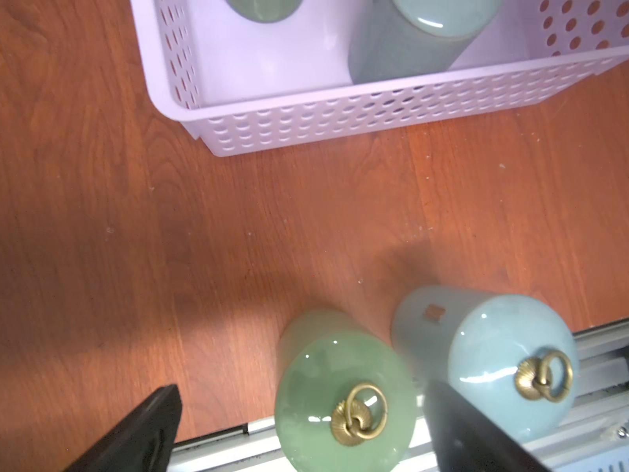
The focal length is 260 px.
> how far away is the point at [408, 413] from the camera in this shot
0.142 m.
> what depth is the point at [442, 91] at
0.177 m.
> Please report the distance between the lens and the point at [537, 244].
0.262 m.
